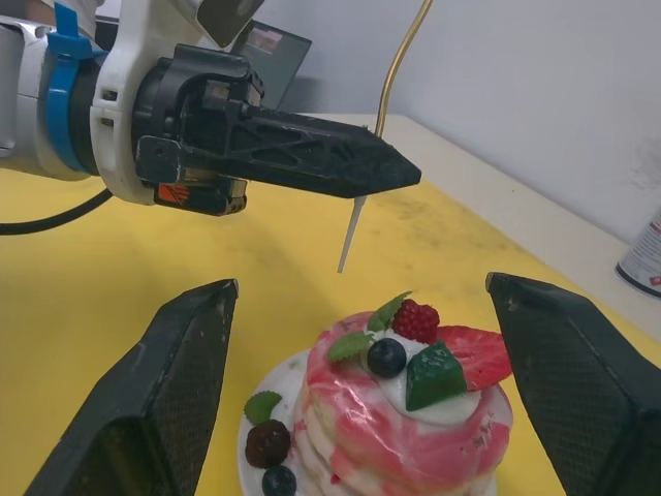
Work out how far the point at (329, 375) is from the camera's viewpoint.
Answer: I'd say 0.15 m.
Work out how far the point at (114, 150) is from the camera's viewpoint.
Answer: I'd say 0.14 m.
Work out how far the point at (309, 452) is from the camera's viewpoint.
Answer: I'd say 0.16 m.
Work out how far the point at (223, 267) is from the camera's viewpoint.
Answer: I'd say 0.30 m.
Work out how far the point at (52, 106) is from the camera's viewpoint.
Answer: I'd say 0.15 m.
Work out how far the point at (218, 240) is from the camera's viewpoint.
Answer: I'd say 0.33 m.
